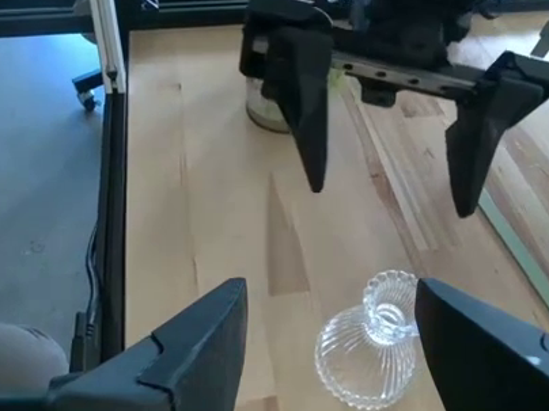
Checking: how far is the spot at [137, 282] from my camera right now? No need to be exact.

33cm

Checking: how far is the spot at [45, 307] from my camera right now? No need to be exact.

119cm

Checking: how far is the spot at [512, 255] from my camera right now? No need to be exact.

35cm

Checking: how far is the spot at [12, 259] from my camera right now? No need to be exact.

127cm

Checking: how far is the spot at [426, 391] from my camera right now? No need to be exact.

29cm

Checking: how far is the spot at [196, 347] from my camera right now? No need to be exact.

7cm

